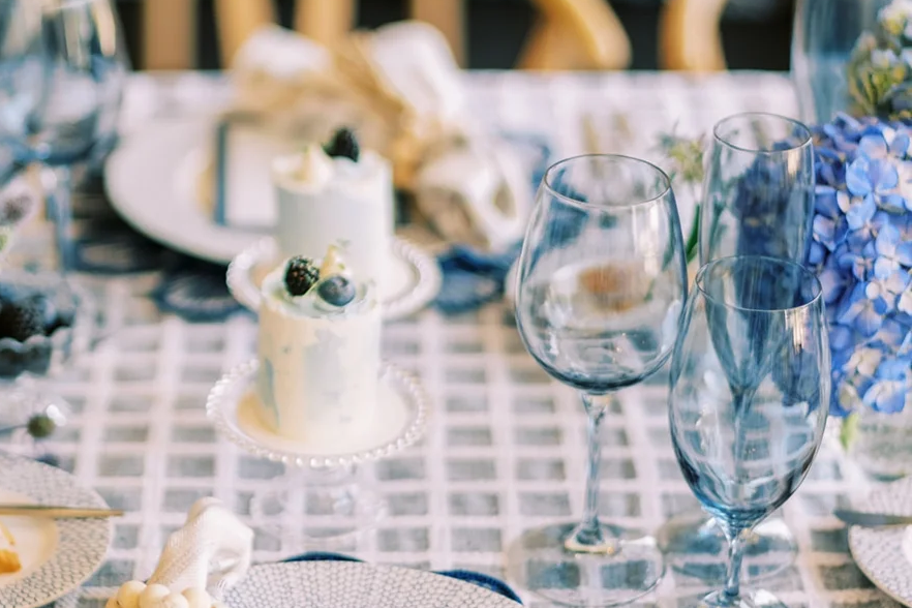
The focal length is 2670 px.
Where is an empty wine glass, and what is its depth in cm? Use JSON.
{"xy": [747, 229], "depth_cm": 158.7}
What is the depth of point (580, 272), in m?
1.45
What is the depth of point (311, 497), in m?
1.56
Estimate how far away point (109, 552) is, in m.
1.50
